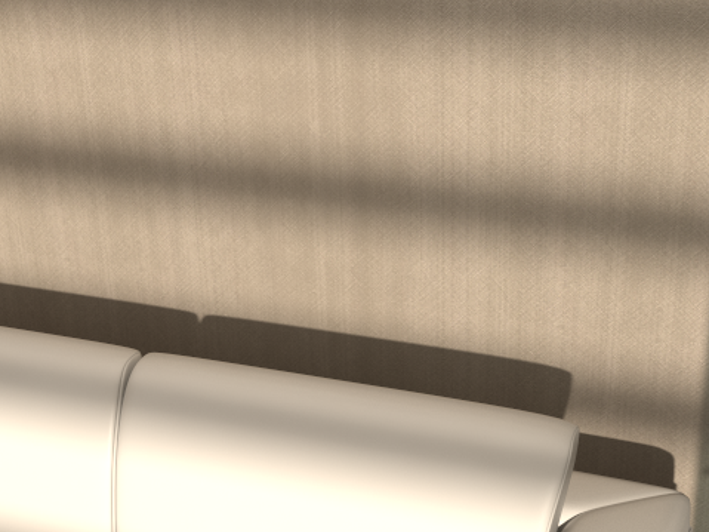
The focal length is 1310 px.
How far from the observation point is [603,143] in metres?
2.11

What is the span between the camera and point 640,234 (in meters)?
2.14

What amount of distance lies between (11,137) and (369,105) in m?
0.75

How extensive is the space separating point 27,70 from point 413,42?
78 centimetres

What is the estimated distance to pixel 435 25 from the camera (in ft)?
7.05

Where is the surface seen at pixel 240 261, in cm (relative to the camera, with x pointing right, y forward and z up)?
(-21, 246, 1)

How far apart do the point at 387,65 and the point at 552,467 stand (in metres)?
0.75

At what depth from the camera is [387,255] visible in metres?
2.34

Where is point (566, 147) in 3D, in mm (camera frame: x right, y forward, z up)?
(345, 2134, 193)

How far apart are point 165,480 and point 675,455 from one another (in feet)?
2.87

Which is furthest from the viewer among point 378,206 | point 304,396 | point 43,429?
point 378,206

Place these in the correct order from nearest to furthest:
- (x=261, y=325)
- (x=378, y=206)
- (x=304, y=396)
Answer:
(x=304, y=396)
(x=378, y=206)
(x=261, y=325)

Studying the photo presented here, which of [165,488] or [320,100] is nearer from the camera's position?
[165,488]

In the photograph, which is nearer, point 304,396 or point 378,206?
point 304,396

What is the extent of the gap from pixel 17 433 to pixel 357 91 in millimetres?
802

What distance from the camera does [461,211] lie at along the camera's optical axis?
225 cm

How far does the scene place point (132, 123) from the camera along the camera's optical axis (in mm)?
2447

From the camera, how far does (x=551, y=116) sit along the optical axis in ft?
6.97

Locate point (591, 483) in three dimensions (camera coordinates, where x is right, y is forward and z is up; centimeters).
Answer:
(37, 202, -34)

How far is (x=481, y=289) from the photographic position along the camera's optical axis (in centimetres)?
229

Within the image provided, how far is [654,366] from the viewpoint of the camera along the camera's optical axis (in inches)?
86.9

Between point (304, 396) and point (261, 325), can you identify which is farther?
point (261, 325)

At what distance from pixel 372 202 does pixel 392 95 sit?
0.20 meters
